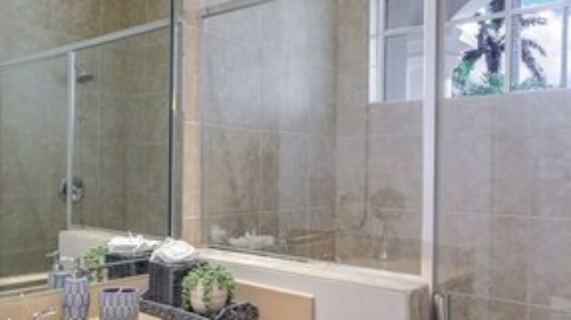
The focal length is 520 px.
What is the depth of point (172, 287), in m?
1.535
